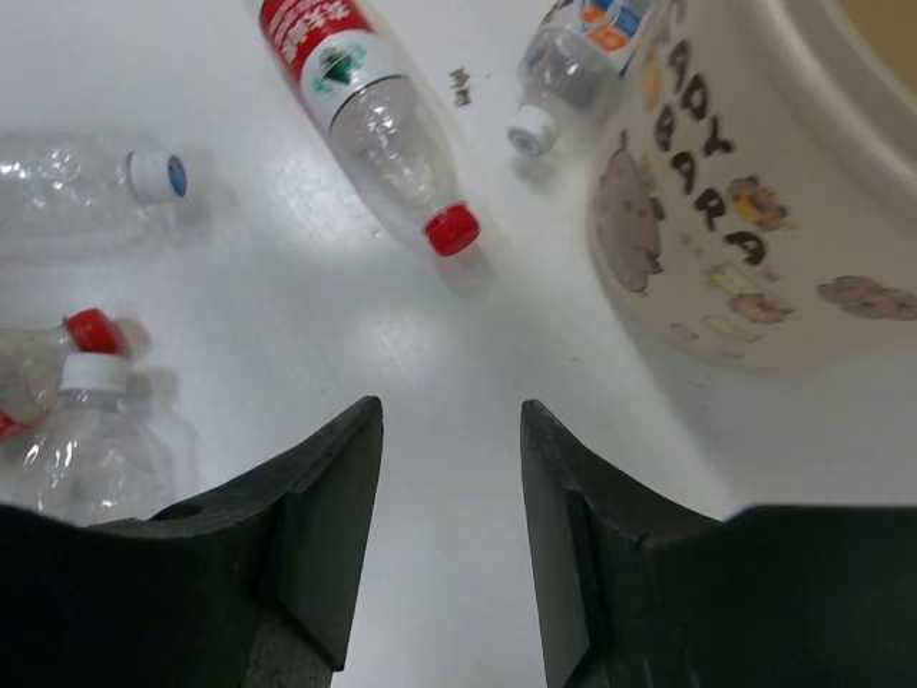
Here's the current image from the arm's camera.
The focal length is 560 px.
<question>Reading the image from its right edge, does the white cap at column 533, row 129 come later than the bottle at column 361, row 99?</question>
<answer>no</answer>
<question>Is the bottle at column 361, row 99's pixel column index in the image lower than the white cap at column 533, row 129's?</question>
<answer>yes</answer>
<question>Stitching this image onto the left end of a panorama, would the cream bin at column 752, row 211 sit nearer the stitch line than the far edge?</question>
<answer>yes</answer>
